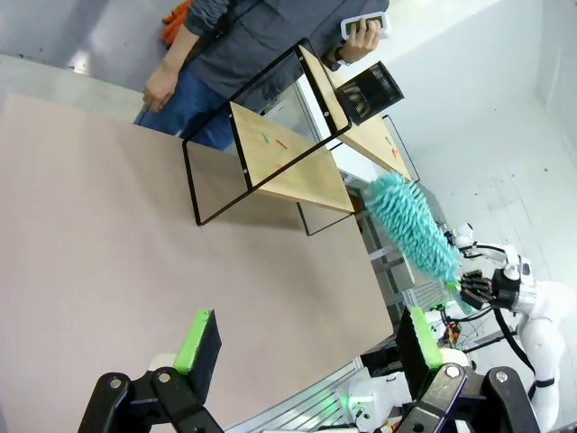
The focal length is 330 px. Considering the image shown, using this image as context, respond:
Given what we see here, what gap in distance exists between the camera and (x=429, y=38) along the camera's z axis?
6.002 feet

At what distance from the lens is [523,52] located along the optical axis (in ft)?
6.721

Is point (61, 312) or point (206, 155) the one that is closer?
point (61, 312)

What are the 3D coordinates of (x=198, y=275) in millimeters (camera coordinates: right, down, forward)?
(-167, 101, 589)

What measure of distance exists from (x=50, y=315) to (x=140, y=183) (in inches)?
11.70

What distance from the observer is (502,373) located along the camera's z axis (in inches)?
3.07

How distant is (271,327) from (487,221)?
3160mm

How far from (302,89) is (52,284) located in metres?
1.372

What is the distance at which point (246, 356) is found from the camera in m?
0.588

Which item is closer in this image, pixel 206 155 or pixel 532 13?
pixel 206 155

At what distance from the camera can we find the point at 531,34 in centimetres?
184.0

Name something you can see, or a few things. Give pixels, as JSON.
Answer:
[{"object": "shelf", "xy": [288, 158]}]

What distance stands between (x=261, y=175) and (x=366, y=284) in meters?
0.697

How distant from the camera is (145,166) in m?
0.590

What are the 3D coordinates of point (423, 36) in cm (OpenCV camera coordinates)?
(90.2, -123.7, 181.8)

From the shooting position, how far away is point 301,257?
34.61 inches

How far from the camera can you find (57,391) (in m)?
0.306

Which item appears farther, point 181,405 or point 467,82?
point 467,82
